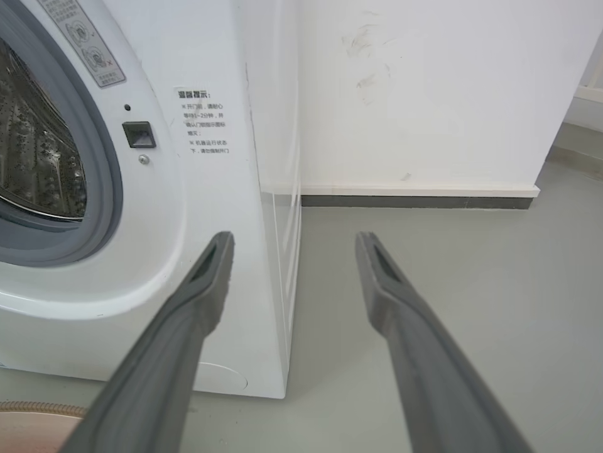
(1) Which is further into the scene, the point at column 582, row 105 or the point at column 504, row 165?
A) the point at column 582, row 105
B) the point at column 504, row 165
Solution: A
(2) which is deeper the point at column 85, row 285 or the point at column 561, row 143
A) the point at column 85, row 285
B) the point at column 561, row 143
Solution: B
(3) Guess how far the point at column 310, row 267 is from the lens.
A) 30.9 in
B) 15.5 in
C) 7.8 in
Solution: A
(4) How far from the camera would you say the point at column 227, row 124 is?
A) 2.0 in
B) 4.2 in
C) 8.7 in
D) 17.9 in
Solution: C
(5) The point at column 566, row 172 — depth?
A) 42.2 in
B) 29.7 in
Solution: A
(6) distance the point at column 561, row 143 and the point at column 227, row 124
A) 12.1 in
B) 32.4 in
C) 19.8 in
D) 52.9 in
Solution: D
